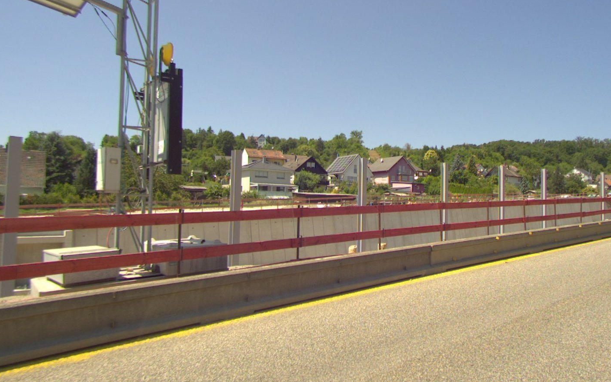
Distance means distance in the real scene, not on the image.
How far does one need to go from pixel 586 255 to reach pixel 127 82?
975 centimetres

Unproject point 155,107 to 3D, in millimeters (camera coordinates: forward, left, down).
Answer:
(7295, 2514, -1349)

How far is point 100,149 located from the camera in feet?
21.2

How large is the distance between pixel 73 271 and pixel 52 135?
4968cm

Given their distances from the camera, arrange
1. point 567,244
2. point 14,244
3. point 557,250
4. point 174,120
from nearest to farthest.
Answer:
point 174,120 → point 14,244 → point 557,250 → point 567,244

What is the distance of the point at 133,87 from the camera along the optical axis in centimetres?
666

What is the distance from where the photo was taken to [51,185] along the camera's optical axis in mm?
66010

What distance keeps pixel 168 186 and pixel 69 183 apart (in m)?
18.4

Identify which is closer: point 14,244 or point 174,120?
point 174,120

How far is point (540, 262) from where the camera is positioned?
8340 millimetres

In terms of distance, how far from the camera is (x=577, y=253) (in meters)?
9.44

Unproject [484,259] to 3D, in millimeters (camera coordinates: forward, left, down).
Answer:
(8417, -3577, 1312)

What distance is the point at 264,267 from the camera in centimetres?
3704

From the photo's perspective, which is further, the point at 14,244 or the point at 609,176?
the point at 609,176

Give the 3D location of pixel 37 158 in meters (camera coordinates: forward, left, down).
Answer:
(61.15, 36.99, -4.29)

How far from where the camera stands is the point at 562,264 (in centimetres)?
814

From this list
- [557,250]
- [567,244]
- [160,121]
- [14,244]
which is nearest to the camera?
[160,121]

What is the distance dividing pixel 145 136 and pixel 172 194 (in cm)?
5157

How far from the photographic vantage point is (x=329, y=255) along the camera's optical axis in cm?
4169

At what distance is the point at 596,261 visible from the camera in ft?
27.4

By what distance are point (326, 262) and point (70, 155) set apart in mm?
49796

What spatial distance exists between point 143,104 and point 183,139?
87 cm

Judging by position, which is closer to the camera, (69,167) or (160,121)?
(160,121)
